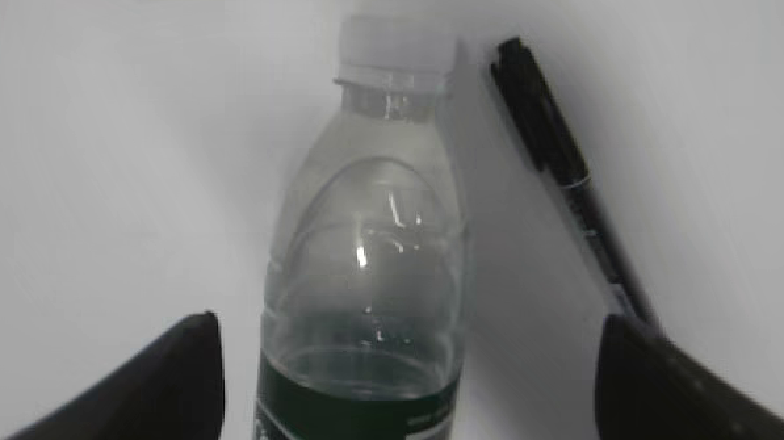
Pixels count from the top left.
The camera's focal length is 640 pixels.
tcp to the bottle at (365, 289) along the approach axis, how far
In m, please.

Roughly 0.047 meters.

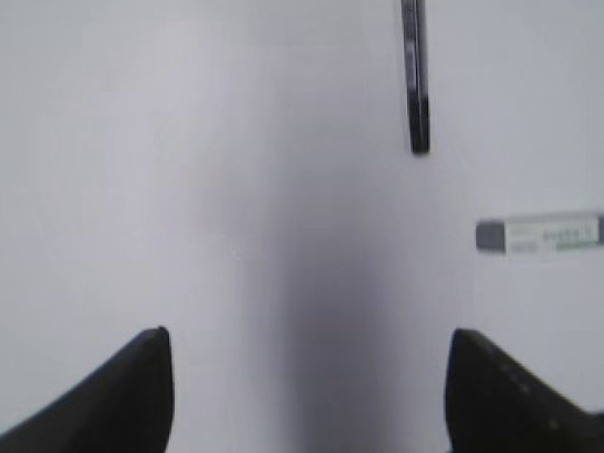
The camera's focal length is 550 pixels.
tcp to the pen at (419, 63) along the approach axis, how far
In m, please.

Roughly 0.154 meters.

